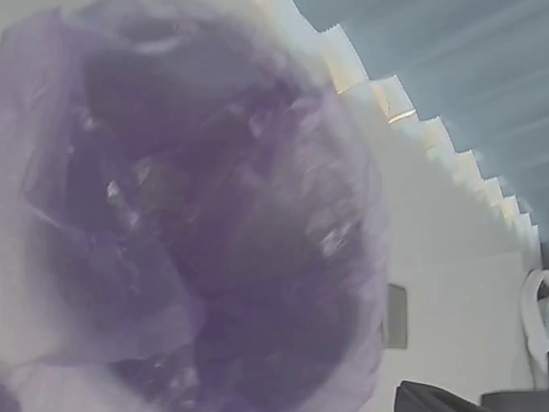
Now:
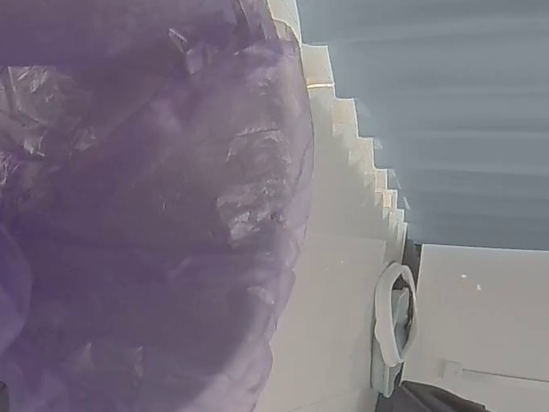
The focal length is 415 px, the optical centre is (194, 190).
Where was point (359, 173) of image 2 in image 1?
[469, 190]
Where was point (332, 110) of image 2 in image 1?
[421, 135]
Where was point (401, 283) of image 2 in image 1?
[546, 289]
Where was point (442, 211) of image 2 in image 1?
out of view
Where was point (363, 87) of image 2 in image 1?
[442, 105]
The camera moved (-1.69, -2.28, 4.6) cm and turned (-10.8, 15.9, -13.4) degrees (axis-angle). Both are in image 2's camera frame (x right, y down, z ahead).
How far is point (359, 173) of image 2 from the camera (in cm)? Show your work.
Same point in image 1: (469, 190)
Lens distortion: too large to triangulate
Estimated depth ≈ 117.0 cm
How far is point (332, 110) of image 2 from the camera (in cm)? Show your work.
Same point in image 1: (421, 135)
Lens distortion: too large to triangulate
Estimated depth ≈ 97.5 cm
